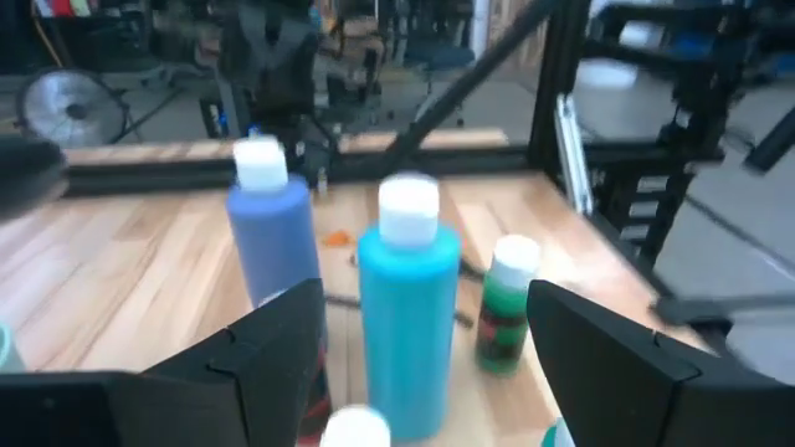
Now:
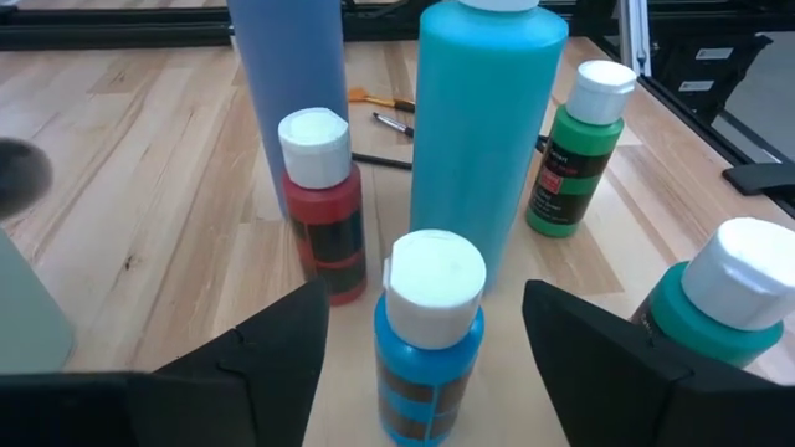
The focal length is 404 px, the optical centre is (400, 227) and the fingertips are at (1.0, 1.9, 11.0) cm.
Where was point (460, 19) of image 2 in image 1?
[388, 251]
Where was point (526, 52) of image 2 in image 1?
[434, 274]
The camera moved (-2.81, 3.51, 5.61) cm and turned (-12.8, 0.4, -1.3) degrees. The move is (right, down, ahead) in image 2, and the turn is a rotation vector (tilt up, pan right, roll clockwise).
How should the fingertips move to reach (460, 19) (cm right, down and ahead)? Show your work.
In image 1: (388, 251)
Lens distortion: small
Corrected for the turn = (388, 251) rotated by (12.8, -0.4, 1.3) degrees = (385, 160)
Disparity in y = 160 - 19 = 141 px
Pixels from centre = 160 - 227 = -67 px
Depth = (focal length * move down - pixels from centre * move ahead) / disparity = (404 * 3.51 - (-67) * 5.61) / 141 = (1418.04 - (-375.87)) / 141 = 1793.91 / 141 = 12.7 cm
Right of the camera = (x - centre x) * depth / focal length = (460 - 400) * 12.7 / 404 = 1.9 cm
Down from the camera = (y - centre y) * depth / focal length = (19 - 227) * 12.7 / 404 = -6.5 cm
From the fingertips = (right, down, depth) - fingertips = (1.9, -6.5, 12.7) - (1.0, 1.9, 11.0) = (0.9, -8.4, 1.7) cm
Between the fingers? no
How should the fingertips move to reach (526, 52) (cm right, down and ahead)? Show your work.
In image 1: (434, 274)
Lens distortion: small
Corrected for the turn = (434, 274) rotated by (12.8, -0.4, 1.3) degrees = (431, 184)
Disparity in y = 184 - 52 = 132 px
Pixels from centre = 184 - 227 = -43 px
Depth = (focal length * move down - pixels from centre * move ahead) / disparity = (404 * 3.51 - (-43) * 5.61) / 132 = (1418.04 - (-241.23)) / 132 = 1659.27 / 132 = 12.6 cm
Right of the camera = (x - centre x) * depth / focal length = (526 - 400) * 12.6 / 404 = 3.9 cm
Down from the camera = (y - centre y) * depth / focal length = (52 - 227) * 12.6 / 404 = -5.5 cm
From the fingertips = (right, down, depth) - fingertips = (3.9, -5.5, 12.6) - (1.0, 1.9, 11.0) = (2.9, -7.4, 1.6) cm
Between the fingers? no
